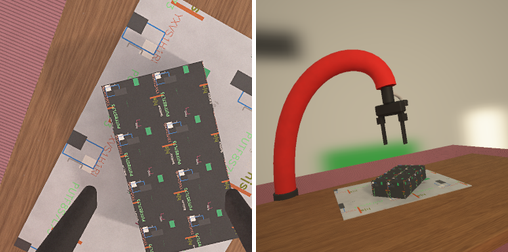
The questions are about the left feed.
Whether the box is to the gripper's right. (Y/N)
Y
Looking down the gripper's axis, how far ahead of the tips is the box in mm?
105 mm
